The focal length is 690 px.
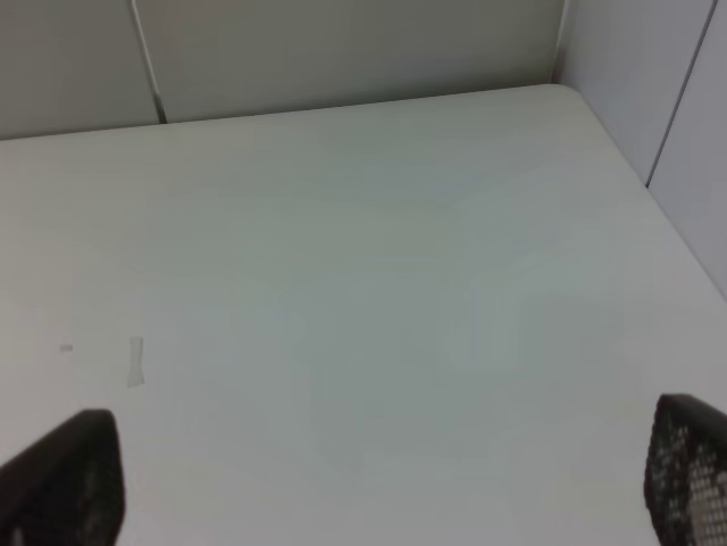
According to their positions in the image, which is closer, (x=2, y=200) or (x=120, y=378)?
(x=120, y=378)

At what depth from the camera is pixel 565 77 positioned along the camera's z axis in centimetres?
71.6

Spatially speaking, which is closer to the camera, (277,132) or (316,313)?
(316,313)

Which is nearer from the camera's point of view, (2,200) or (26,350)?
(26,350)

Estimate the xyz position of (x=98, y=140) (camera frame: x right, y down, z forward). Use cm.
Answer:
(-24.9, -12.5, 64.9)

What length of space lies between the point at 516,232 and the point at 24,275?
0.374m

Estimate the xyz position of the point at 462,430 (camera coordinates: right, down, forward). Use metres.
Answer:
(0.059, 0.095, 0.424)

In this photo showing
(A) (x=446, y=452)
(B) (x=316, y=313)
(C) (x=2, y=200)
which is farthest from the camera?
(C) (x=2, y=200)

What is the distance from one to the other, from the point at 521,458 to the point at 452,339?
0.096 m

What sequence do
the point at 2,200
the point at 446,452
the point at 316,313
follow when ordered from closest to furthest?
the point at 446,452 < the point at 316,313 < the point at 2,200

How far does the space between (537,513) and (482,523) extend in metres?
0.032

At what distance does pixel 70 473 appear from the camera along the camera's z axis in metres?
0.094

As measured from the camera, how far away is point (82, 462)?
0.318 ft

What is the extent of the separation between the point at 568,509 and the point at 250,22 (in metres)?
0.489

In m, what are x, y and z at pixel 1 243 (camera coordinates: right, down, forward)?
(-0.282, -0.024, 0.541)

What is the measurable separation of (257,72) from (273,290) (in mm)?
269

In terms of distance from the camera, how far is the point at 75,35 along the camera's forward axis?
61.9 cm

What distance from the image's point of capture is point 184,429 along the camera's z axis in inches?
16.72

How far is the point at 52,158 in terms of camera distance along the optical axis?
630mm

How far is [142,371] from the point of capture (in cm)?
45.4

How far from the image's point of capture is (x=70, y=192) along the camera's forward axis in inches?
23.31

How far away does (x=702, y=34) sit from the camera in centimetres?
48.9

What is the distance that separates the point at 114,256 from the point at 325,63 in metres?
0.287
